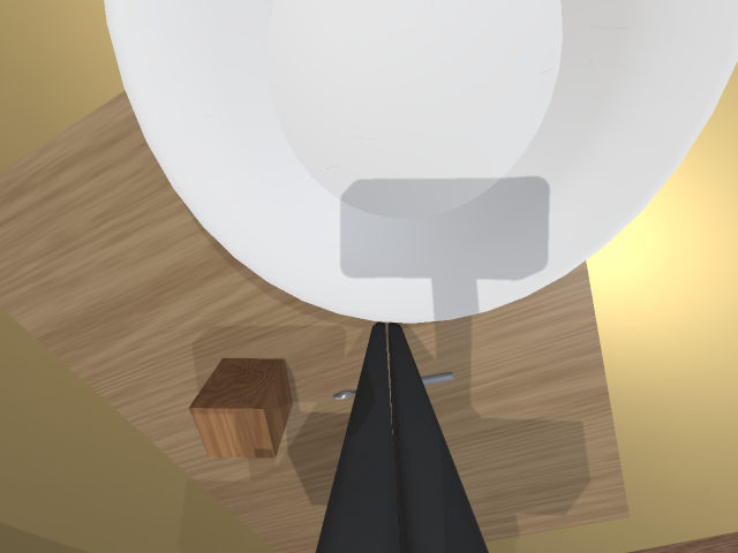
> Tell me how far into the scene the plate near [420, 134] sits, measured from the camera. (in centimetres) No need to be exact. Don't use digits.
ten centimetres
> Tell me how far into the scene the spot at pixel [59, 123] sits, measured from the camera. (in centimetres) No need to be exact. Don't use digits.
eleven centimetres
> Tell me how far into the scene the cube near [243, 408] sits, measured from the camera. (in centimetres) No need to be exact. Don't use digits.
thirteen centimetres
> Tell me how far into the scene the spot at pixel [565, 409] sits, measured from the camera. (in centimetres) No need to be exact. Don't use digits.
sixteen centimetres
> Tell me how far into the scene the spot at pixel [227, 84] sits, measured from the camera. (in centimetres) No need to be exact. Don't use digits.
nine centimetres
